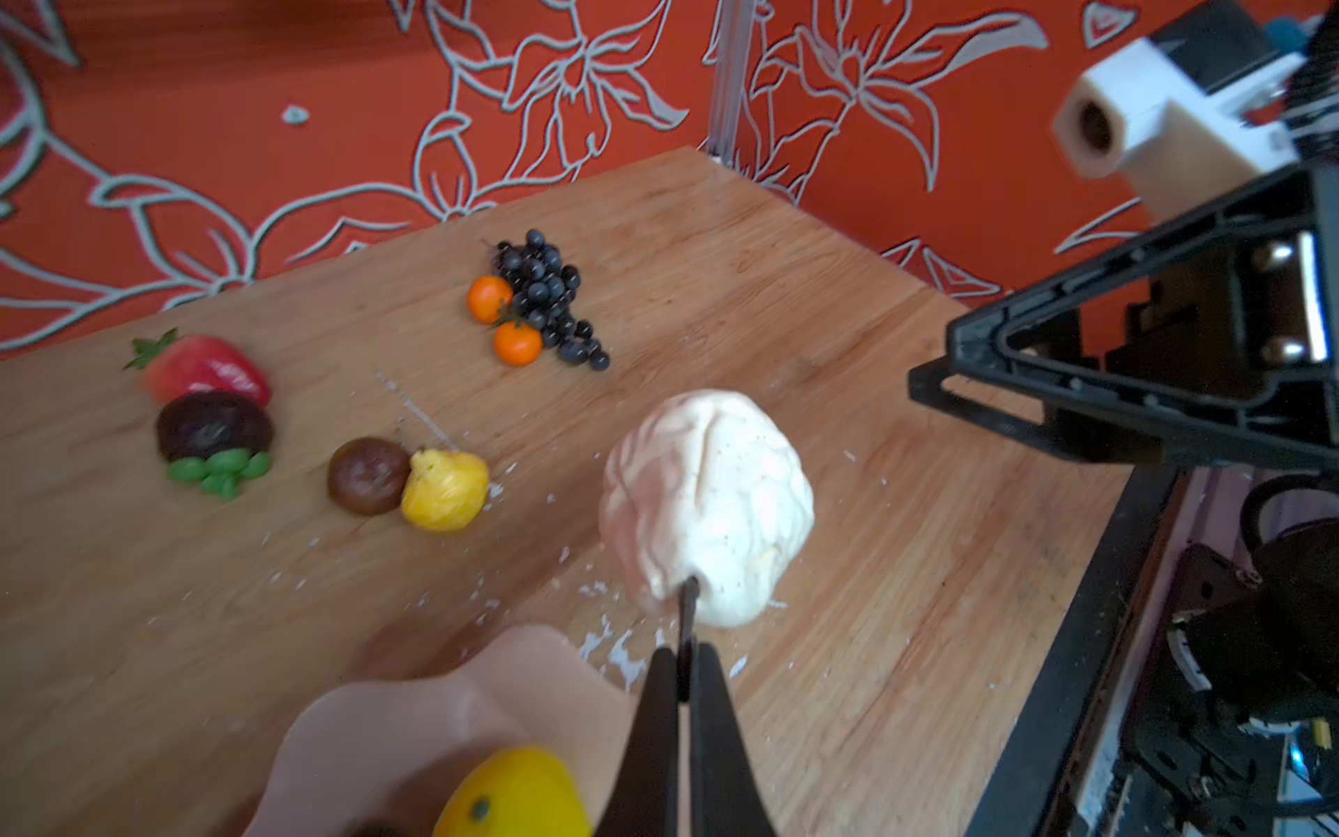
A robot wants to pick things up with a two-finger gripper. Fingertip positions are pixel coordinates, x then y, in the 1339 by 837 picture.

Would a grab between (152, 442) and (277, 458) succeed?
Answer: Yes

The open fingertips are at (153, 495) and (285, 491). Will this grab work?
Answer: No

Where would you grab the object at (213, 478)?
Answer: [[152, 487], [282, 405]]

